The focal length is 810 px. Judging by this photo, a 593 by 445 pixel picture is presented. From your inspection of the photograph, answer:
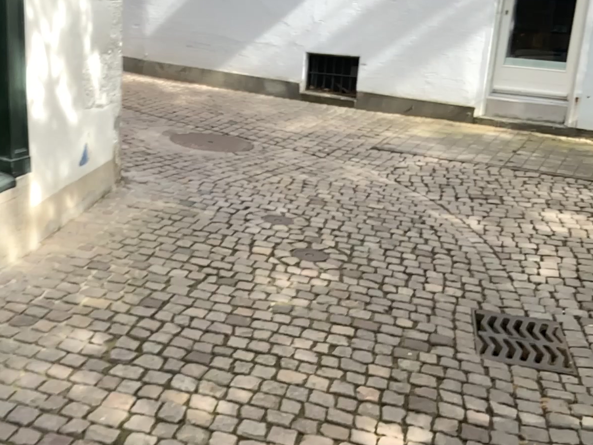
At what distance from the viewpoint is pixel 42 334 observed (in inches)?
122

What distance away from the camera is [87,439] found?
2.43m

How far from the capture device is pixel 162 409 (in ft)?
8.75

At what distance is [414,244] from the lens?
4.79 meters

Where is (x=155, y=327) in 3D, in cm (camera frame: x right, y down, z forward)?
(-58, 43, 330)

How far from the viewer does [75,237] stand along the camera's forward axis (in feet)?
13.8

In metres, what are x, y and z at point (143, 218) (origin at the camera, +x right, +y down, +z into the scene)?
(-0.89, -0.02, 4.63)

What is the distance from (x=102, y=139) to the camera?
16.1ft

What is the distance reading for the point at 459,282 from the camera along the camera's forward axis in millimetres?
4259

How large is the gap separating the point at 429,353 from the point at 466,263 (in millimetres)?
1274

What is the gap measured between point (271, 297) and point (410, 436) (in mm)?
1211

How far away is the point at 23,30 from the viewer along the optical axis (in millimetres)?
3664

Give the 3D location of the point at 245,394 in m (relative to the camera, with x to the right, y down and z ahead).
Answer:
(-0.18, 0.61, 2.84)

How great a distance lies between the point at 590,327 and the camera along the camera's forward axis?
385cm
